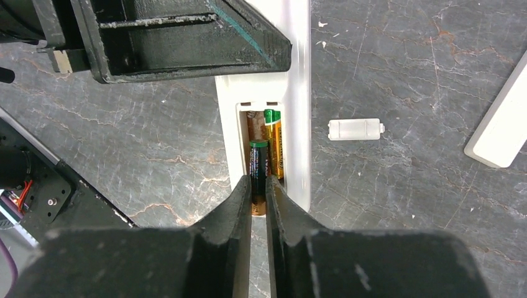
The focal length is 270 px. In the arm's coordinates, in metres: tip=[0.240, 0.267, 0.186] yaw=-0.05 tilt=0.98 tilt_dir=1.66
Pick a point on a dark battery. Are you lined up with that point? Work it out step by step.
Dark battery: pixel (258, 162)
Going straight down, the gripper lands at: (259, 180)
Offset right in the image: about 0.002 m
Offset up in the image: about 0.009 m
Image right, in the arm's axes = (cos(yaw), sin(yaw)) = (cos(-0.05), sin(-0.05)) = (0.999, -0.050)
Image up, in the arm's axes = (-sin(yaw), cos(yaw)) = (0.050, 0.999)
Move = offset right * image right + offset up * image up = 0.002 * (0.999, -0.050) + 0.009 * (0.050, 0.999) = (0.002, 0.009) m
Target = tip + move = (0.240, 0.267) + (0.002, 0.009) = (0.242, 0.276) m
Distance to move = sqrt(0.002^2 + 0.009^2) = 0.009 m
Lined up (within 0.02 m)? 0.009 < 0.02, so yes
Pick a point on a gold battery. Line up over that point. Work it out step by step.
Gold battery: pixel (273, 121)
Going straight down, the gripper lands at: (259, 180)
Offset right in the image: about 0.010 m
Offset up in the image: about 0.031 m
Image right, in the arm's axes = (cos(yaw), sin(yaw)) = (cos(-0.05), sin(-0.05)) = (0.999, -0.050)
Image up, in the arm's axes = (-sin(yaw), cos(yaw)) = (0.050, 0.999)
Move = offset right * image right + offset up * image up = 0.010 * (0.999, -0.050) + 0.031 * (0.050, 0.999) = (0.012, 0.030) m
Target = tip + move = (0.240, 0.267) + (0.012, 0.030) = (0.252, 0.297) m
Distance to move = sqrt(0.012^2 + 0.030^2) = 0.032 m
Lined up already (within 0.02 m)? 0.032 >= 0.02, so no
